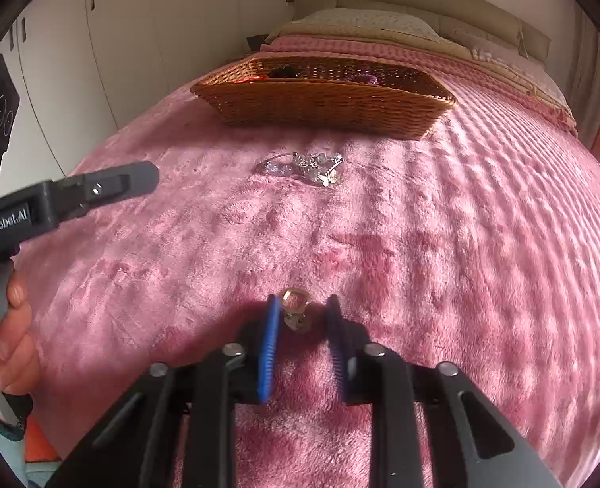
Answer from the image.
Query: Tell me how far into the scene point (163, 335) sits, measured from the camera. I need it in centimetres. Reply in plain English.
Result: From the lens, point (163, 335) is about 11.5 centimetres away.
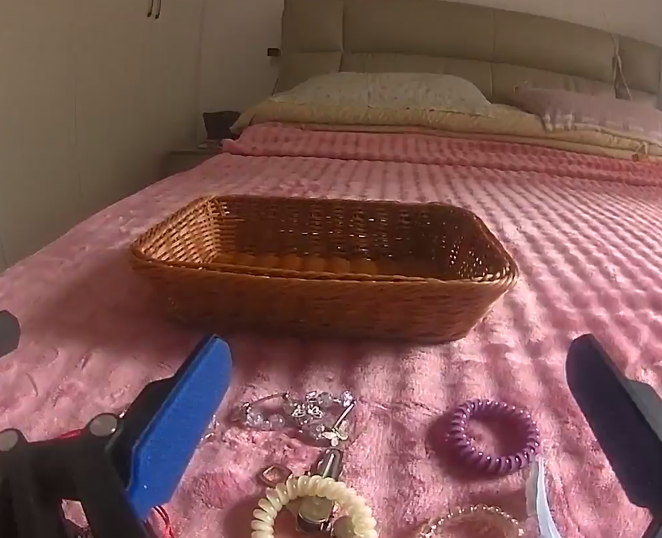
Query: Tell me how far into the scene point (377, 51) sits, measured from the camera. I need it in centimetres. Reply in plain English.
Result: From the lens, point (377, 51) is about 159.7 centimetres away.
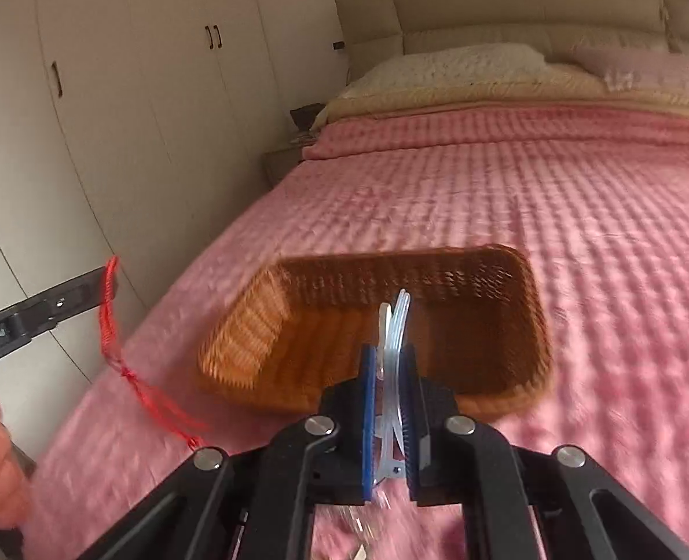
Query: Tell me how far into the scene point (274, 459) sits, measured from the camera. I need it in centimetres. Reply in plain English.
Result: From the lens, point (274, 459) is about 7.2 centimetres away.
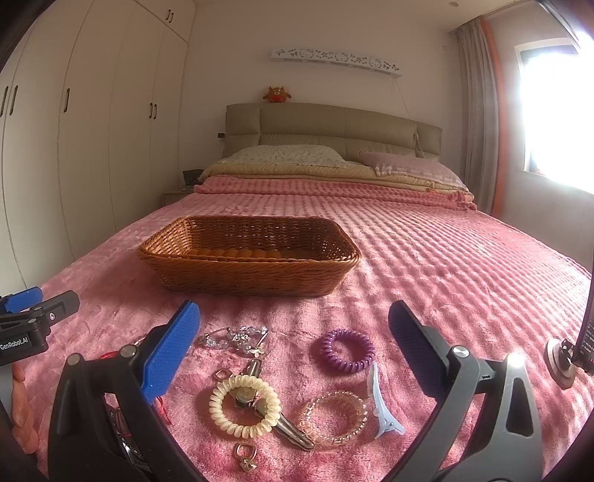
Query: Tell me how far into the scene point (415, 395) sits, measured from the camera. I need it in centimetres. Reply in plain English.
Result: From the lens, point (415, 395) is about 14.6 centimetres away.
